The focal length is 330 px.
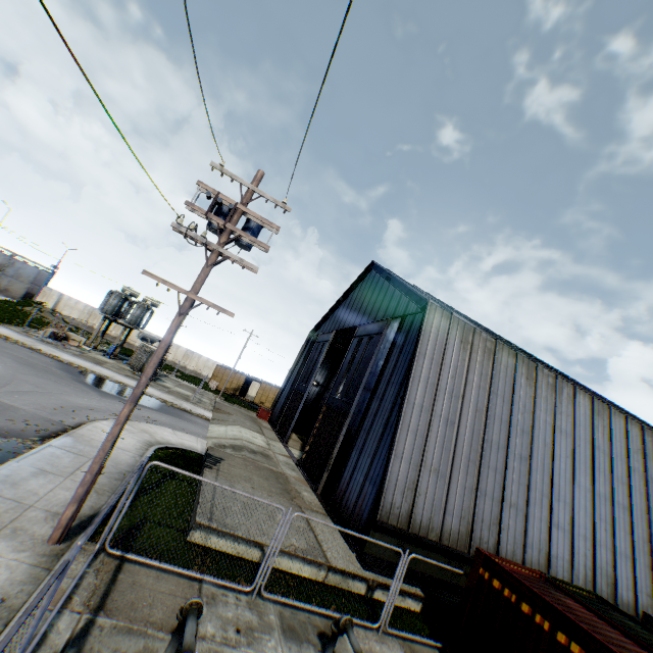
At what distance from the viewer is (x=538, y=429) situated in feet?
52.9

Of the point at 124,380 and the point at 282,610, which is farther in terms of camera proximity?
the point at 124,380

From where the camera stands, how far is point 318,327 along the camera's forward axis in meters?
36.3

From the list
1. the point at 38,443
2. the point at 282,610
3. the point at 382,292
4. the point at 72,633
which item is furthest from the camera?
the point at 382,292

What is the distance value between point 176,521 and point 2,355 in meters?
17.6

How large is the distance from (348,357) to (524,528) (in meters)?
12.9

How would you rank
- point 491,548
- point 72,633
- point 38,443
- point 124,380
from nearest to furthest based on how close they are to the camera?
point 72,633 → point 38,443 → point 491,548 → point 124,380

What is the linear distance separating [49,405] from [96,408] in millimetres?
2584

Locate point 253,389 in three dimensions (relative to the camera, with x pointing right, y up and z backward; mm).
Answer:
(-12617, -10853, -56469)

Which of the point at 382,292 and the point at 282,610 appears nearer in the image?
the point at 282,610

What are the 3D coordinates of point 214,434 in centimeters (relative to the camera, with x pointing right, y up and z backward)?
(-771, -743, -2253)

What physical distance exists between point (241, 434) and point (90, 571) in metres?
17.1

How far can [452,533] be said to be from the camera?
1276 cm

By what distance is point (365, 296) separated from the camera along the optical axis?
1031 inches

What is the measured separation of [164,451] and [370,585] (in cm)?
1021

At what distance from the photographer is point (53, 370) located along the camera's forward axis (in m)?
20.6

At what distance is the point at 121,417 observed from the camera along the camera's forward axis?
294 inches

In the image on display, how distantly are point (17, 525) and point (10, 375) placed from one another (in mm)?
13217

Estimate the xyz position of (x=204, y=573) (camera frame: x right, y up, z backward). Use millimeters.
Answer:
(-3028, -6145, -8109)

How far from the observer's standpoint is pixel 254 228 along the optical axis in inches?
356

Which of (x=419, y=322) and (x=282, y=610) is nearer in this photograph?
(x=282, y=610)

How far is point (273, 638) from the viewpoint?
7094 mm

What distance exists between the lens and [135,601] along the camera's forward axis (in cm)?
644
